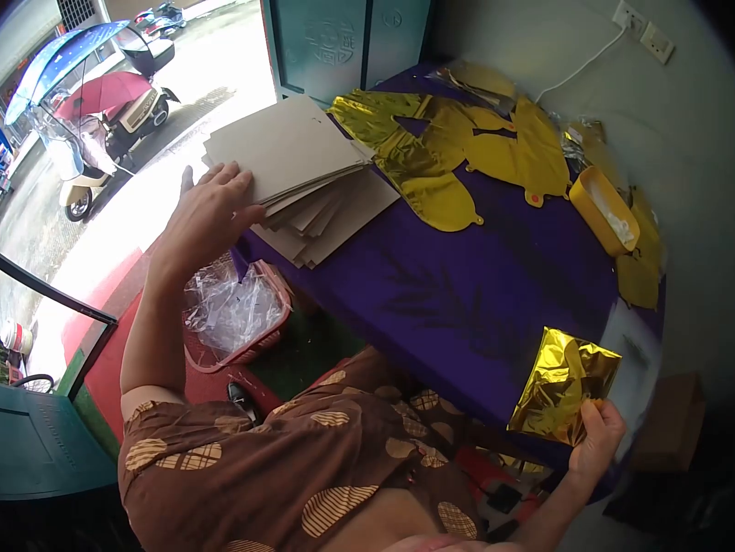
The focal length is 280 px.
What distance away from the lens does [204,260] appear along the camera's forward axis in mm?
238

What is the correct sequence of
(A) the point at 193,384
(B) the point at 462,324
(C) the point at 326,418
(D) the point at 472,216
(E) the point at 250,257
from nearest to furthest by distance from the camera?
(C) the point at 326,418 < (B) the point at 462,324 < (D) the point at 472,216 < (E) the point at 250,257 < (A) the point at 193,384

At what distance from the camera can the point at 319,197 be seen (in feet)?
1.171

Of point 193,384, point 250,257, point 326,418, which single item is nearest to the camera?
point 326,418

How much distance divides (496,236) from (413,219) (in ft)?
0.448

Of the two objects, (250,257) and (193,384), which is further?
(193,384)

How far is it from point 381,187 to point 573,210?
419mm

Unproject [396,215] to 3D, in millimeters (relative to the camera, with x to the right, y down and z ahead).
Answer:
(43, -89, 411)

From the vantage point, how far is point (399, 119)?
1.603ft

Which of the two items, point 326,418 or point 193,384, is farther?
point 193,384

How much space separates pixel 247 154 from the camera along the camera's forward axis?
0.374 m

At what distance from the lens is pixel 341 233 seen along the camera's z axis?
1.237ft

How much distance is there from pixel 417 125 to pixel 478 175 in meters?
0.154

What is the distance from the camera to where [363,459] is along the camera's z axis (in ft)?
0.711

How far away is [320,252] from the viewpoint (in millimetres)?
367

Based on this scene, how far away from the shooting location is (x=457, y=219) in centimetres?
41.2

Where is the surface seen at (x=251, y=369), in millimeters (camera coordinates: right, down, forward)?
(-485, 395, 1070)

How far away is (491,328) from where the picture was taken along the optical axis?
361mm

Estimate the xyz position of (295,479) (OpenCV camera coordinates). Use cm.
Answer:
(-5.3, 15.3, 16.6)

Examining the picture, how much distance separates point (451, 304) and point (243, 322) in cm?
79.8

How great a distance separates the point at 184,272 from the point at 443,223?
0.346 m

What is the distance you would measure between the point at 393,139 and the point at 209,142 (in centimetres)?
31.3
